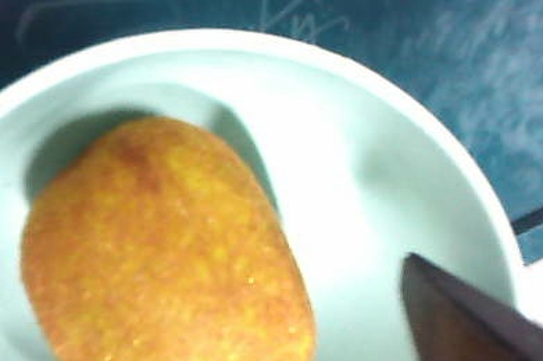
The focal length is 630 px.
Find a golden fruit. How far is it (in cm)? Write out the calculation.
Location: (165, 281)
Opposite edges: (51, 345), (280, 230)
Size in pixels = sqrt((280 - 51)**2 + (345 - 230)**2) = 256 px
Physical size ~ 5.3 cm
Depth = focal length * physical size / size in pixels = 630 * 5.3 / 256 = 13.0 cm
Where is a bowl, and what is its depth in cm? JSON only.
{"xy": [386, 192], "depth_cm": 15.2}
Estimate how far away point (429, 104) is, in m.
0.169
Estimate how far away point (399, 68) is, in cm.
16.7
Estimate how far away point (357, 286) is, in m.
0.170
